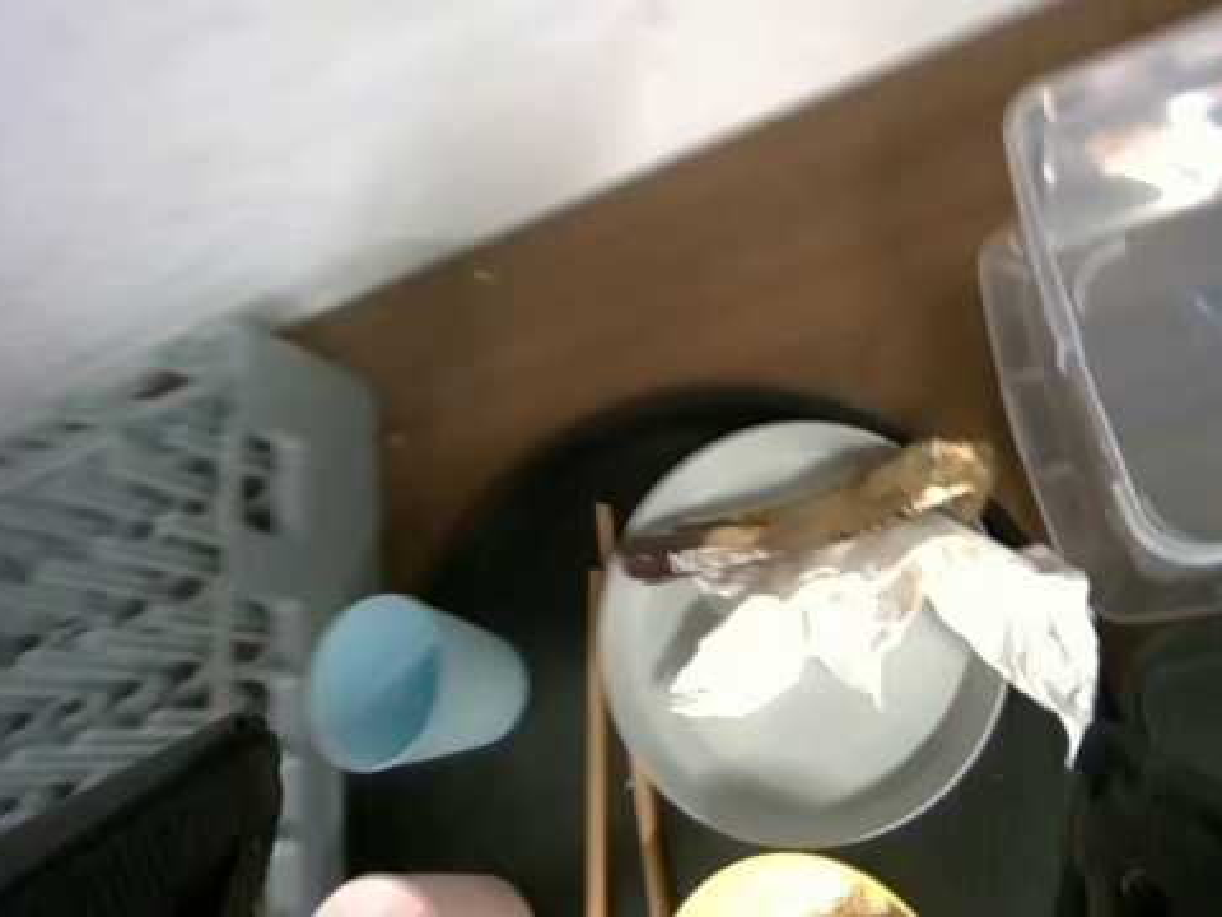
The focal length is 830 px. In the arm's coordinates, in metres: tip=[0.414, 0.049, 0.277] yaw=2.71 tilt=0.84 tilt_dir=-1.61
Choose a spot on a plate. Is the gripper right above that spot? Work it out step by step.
Plate: pixel (810, 775)
Where the gripper would land: (941, 748)
Offset right in the image ≈ -0.057 m
Offset up in the image ≈ -0.012 m
Image right, in the arm's axes = (cos(yaw), sin(yaw)) = (cos(2.71), sin(2.71)) = (-0.908, 0.418)
Image up, in the arm's axes = (-sin(yaw), cos(yaw)) = (-0.418, -0.908)
Move = offset right * image right + offset up * image up = -0.057 * (-0.908, 0.418) + (-0.012) * (-0.418, -0.908) = (0.057, -0.013) m
Target = tip + move = (0.414, 0.049) + (0.057, -0.013) = (0.471, 0.036) m
Distance to move = sqrt(0.057^2 + (-0.013)^2) = 0.058 m
Lined up (within 0.02 m)? 0.058 >= 0.02, so no
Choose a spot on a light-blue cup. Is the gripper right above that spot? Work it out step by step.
Light-blue cup: pixel (418, 658)
Where the gripper would land: (941, 748)
Offset right in the image ≈ -0.239 m
Offset up in the image ≈ 0.039 m
Image right, in the arm's axes = (cos(yaw), sin(yaw)) = (cos(2.71), sin(2.71)) = (-0.908, 0.418)
Image up, in the arm's axes = (-sin(yaw), cos(yaw)) = (-0.418, -0.908)
Move = offset right * image right + offset up * image up = -0.239 * (-0.908, 0.418) + 0.039 * (-0.418, -0.908) = (0.201, -0.135) m
Target = tip + move = (0.414, 0.049) + (0.201, -0.135) = (0.615, -0.086) m
Distance to move = sqrt(0.201^2 + (-0.135)^2) = 0.242 m
Lined up (within 0.02 m)? 0.242 >= 0.02, so no
